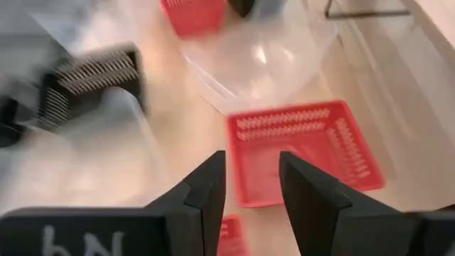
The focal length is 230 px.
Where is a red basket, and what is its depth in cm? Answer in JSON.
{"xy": [311, 130], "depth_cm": 33.4}
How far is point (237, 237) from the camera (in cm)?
26.3
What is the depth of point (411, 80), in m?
0.390
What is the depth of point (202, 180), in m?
0.076
